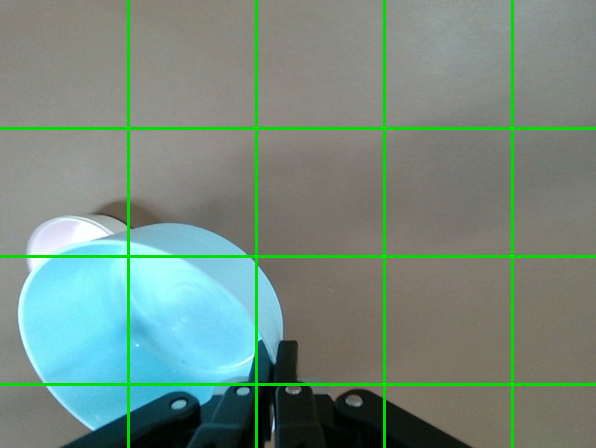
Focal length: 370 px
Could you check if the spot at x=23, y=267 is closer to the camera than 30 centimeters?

nope

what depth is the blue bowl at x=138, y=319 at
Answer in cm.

19.3 centimeters

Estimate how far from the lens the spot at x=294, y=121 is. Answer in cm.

36.9 centimeters

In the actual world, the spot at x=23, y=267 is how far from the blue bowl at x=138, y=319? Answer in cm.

39.2 centimeters

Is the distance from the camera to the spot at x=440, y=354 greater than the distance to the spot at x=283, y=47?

yep

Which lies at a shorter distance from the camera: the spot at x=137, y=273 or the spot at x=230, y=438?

the spot at x=230, y=438

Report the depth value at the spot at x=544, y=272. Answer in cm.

37.4 centimeters

